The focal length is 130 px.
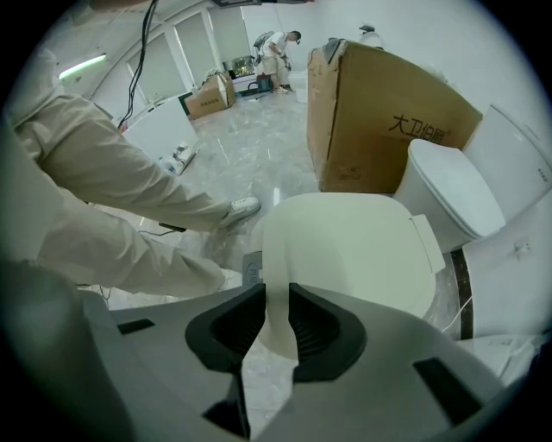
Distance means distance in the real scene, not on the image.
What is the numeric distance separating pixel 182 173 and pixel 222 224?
31.82 inches

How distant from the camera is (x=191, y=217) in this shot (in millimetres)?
432

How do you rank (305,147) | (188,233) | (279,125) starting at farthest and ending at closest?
1. (279,125)
2. (305,147)
3. (188,233)

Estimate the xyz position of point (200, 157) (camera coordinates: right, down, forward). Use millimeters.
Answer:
(-701, -576, 1036)

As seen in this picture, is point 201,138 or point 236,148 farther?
point 201,138

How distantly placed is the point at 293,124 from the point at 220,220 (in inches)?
47.00

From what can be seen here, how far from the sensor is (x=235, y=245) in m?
0.591

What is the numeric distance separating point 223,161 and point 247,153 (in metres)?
0.195

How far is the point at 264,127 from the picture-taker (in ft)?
3.819

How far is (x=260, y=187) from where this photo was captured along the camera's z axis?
0.746m

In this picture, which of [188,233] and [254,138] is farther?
[254,138]

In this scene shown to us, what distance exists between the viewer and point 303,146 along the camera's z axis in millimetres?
912

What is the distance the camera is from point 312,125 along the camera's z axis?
24.91 inches

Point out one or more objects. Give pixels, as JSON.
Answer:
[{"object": "cream lid", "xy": [345, 246]}]

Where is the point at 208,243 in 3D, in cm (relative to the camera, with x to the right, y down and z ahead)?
(-34.7, 12.0, 61.2)

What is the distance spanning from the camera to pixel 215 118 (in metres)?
1.615

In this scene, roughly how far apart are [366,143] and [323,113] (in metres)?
0.206

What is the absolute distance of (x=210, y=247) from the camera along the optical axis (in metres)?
0.602
